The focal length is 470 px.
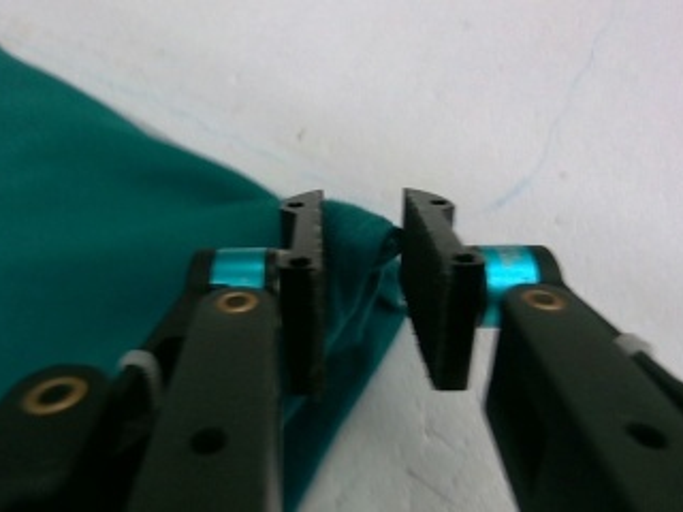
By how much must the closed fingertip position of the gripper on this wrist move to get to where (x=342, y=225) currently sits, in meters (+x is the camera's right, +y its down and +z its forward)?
(-0.005, -0.014, 0.006)

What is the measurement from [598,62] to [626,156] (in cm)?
3.8

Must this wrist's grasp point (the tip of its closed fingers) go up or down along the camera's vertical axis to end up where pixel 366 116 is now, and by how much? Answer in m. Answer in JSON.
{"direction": "up", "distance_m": 0.056}

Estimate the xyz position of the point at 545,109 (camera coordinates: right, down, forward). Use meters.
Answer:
(0.068, -0.049, 0.158)

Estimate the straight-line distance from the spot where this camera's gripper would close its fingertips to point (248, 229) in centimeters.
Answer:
5.3

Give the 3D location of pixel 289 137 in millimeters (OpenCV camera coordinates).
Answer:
(-19, -42, 165)

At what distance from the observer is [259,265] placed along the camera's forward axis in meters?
0.09

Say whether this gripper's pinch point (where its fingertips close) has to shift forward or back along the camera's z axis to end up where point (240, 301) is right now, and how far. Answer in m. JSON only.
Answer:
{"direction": "back", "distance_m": 0.038}

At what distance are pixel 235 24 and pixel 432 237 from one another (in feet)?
0.48

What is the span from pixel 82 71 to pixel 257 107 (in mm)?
83

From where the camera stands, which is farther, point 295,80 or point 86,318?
point 295,80

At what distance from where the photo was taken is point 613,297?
13.3 cm

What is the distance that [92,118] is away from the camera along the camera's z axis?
6.78 inches

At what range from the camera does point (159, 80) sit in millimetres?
182

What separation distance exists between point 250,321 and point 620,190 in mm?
128

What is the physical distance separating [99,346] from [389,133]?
11.8cm

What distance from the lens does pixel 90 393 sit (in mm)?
57

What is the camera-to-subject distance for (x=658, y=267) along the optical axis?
0.13 metres

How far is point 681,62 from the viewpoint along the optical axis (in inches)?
6.23

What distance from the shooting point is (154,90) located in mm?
181

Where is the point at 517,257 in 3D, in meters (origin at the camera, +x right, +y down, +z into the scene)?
(0.033, 0.000, 0.088)

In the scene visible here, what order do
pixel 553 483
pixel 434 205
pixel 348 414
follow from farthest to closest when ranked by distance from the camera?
pixel 348 414 → pixel 434 205 → pixel 553 483

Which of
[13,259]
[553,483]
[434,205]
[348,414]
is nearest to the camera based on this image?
[553,483]

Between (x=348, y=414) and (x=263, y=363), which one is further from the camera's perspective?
(x=348, y=414)

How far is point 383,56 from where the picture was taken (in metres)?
0.17

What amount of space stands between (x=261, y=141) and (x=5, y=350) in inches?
4.24

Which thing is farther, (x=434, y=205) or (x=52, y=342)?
(x=52, y=342)
